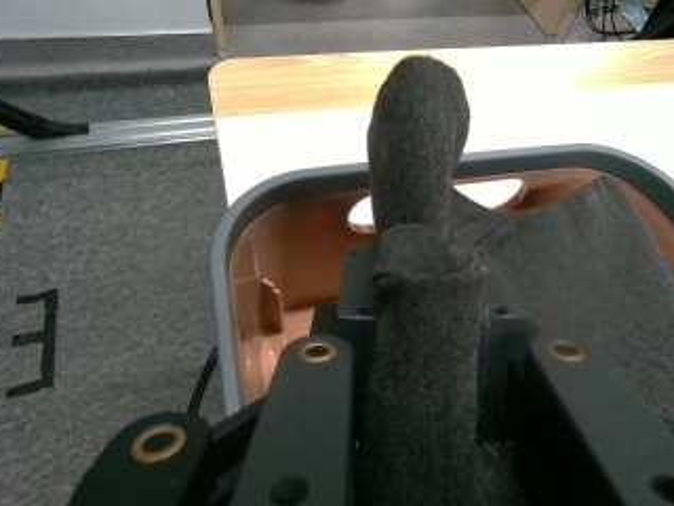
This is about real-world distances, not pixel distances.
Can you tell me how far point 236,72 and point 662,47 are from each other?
44.4 cm

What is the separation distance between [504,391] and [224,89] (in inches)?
13.49

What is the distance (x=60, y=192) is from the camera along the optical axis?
3.405 ft

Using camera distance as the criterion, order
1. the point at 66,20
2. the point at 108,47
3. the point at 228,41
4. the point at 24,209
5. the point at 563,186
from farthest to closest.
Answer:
the point at 228,41, the point at 108,47, the point at 66,20, the point at 24,209, the point at 563,186

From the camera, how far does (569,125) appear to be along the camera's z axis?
346 mm

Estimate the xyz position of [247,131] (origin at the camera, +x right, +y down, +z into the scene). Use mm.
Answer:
(-59, -80, 307)

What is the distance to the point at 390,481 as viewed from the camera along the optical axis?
7.0cm

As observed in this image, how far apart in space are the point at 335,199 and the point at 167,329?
784mm

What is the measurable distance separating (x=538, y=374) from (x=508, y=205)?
16.4cm

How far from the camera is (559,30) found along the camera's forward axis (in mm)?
1583

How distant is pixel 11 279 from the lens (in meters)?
0.915

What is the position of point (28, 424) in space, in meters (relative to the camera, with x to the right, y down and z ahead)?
(-0.506, 0.283, 0.779)

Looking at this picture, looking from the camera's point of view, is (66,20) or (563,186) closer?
(563,186)

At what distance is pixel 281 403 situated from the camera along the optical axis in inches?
2.50

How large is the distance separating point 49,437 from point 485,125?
0.826m

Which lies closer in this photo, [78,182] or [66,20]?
[78,182]

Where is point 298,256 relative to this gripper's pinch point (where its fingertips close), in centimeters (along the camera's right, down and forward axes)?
(-3.3, -0.6, 8.8)

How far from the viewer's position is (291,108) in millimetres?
357

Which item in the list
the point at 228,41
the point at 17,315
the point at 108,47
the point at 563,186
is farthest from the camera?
the point at 228,41

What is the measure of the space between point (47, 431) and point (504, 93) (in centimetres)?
84.9

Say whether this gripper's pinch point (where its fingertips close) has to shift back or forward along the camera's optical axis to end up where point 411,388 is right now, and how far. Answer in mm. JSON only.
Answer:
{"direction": "back", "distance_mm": 41}

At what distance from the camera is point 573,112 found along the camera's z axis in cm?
35.6

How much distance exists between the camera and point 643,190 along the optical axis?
7.63 inches

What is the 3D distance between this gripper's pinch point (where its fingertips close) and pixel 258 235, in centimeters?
8.1

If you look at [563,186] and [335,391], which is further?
[563,186]

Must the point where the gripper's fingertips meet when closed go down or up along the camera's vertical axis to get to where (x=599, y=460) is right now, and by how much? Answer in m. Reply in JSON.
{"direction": "down", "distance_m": 0.017}

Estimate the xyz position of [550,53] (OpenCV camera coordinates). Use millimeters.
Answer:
(211, -196, 436)
